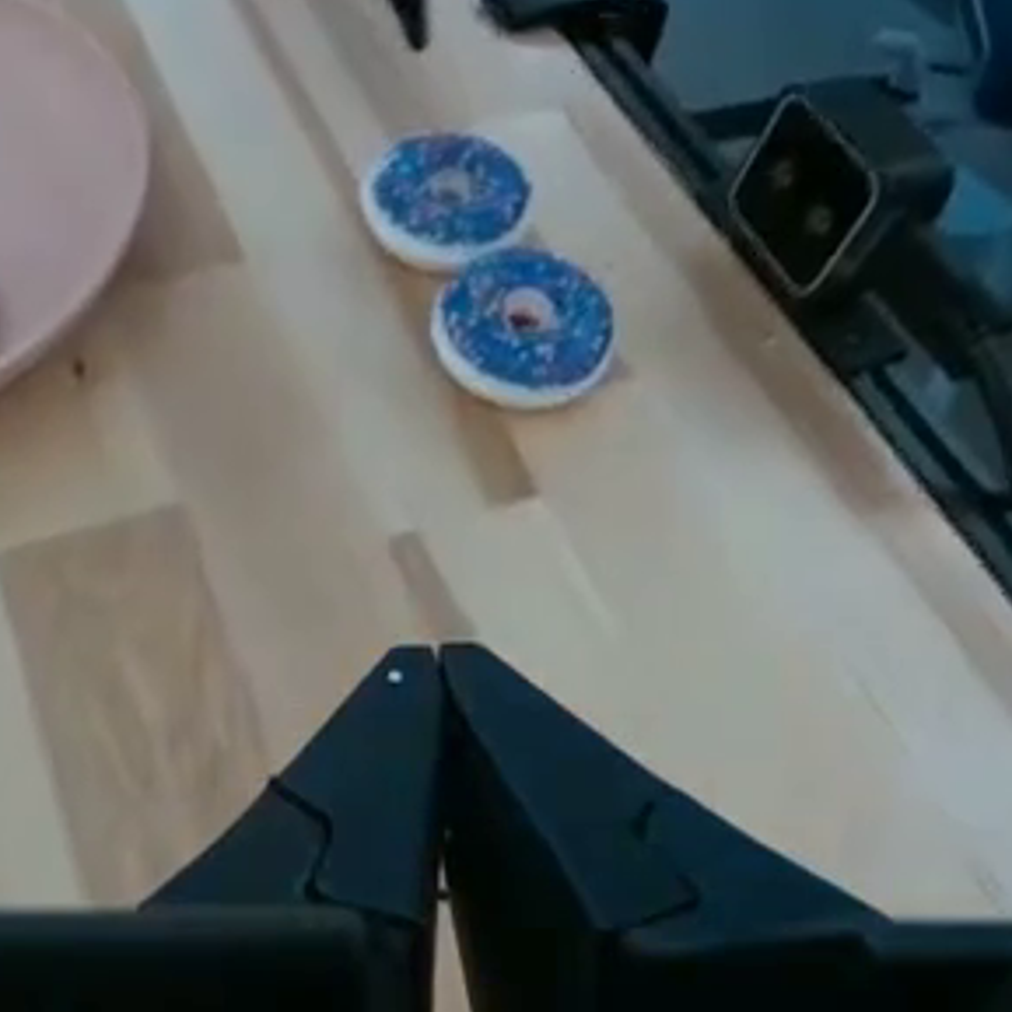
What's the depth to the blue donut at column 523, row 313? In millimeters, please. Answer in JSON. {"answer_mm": 310}
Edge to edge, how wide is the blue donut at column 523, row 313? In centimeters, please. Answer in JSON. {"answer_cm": 4.7}
